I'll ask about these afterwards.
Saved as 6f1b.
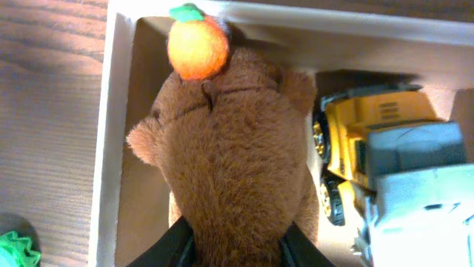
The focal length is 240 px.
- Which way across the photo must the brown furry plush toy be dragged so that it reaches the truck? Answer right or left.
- right
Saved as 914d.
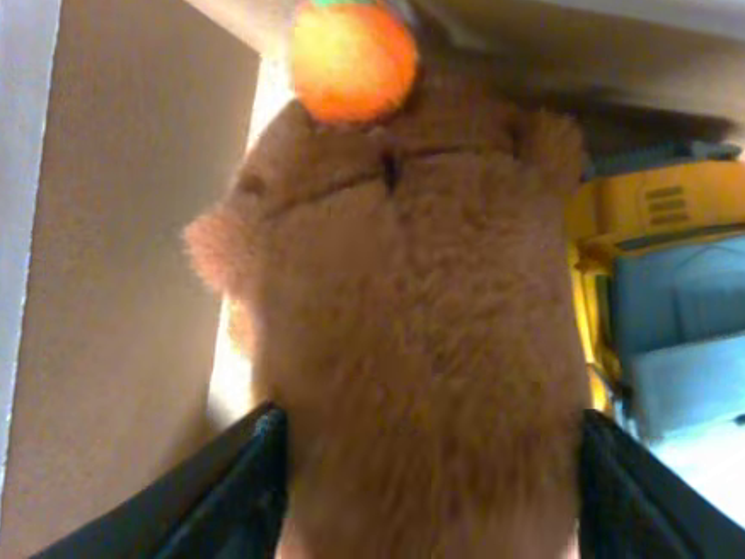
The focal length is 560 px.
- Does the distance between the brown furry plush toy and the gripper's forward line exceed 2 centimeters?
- yes
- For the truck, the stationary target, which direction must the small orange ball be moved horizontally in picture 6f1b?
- right
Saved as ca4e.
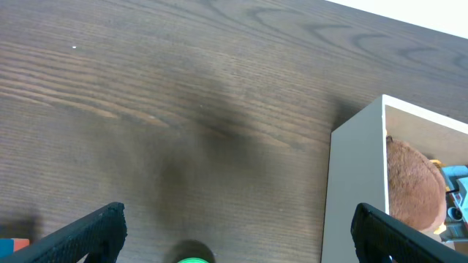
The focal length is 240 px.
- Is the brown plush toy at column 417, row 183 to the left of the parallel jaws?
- no
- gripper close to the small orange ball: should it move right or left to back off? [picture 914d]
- right
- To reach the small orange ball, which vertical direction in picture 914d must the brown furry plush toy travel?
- up
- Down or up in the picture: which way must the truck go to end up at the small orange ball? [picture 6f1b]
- up
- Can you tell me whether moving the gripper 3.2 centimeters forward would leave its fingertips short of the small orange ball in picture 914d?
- no
